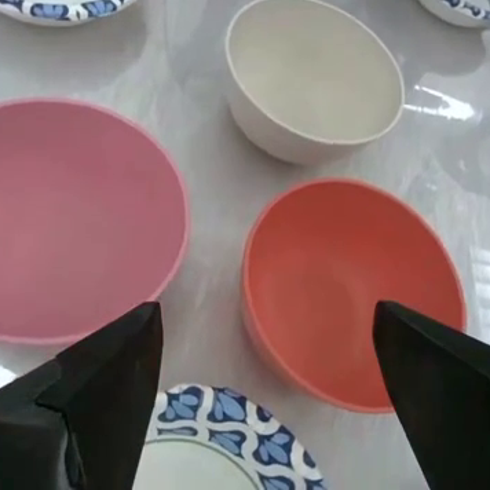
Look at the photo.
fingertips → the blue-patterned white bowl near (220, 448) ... 20.8 cm
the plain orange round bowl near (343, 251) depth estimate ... 36.4 cm
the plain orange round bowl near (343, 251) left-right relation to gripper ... right
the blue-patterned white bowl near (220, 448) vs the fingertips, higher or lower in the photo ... lower
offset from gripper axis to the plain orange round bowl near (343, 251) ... right 8.5 cm; down 7.3 cm
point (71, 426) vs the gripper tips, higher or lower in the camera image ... lower
